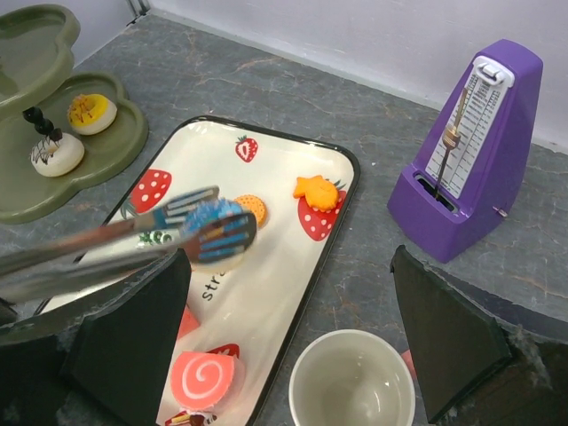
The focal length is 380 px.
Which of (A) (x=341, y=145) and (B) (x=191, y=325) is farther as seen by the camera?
(A) (x=341, y=145)

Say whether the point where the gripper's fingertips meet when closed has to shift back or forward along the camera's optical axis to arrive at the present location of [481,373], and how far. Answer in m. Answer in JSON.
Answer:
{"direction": "back", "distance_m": 0.071}

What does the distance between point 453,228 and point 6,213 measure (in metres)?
0.531

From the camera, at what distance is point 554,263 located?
1.227 ft

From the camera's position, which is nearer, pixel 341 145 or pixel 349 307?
pixel 349 307

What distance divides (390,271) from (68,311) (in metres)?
0.355

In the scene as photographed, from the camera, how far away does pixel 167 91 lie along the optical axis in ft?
1.995

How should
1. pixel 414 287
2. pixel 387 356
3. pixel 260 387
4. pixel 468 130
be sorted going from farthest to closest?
pixel 260 387, pixel 468 130, pixel 387 356, pixel 414 287

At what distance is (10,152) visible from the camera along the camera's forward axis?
0.566 meters

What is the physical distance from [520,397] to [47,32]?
0.597 meters

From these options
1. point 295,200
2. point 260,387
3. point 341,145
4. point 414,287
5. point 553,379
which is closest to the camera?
point 553,379

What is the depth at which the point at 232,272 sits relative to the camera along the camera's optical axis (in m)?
0.417

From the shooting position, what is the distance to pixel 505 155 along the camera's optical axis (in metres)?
0.304

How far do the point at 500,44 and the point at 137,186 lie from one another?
16.34 inches

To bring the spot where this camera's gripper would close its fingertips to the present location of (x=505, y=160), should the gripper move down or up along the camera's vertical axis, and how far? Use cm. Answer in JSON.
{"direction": "up", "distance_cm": 6.1}

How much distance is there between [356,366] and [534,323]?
0.779 ft

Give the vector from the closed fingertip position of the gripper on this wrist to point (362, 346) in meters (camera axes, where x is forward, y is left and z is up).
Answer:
(0.124, -0.054, -0.079)

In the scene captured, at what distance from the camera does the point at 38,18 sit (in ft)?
1.663

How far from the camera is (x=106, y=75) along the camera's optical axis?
24.54 inches

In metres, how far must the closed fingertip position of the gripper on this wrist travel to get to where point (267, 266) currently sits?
0.269

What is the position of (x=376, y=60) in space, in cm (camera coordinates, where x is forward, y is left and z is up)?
(54.4, -13.3, 21.7)

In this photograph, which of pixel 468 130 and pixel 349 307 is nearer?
pixel 468 130

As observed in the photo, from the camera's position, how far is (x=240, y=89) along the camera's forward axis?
0.587 metres

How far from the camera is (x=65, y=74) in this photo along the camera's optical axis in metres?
0.440

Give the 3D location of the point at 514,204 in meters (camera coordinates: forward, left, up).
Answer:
(0.416, -0.255, 0.009)

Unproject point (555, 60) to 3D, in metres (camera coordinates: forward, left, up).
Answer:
(0.404, -0.294, 0.165)

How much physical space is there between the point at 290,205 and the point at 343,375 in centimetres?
21.0
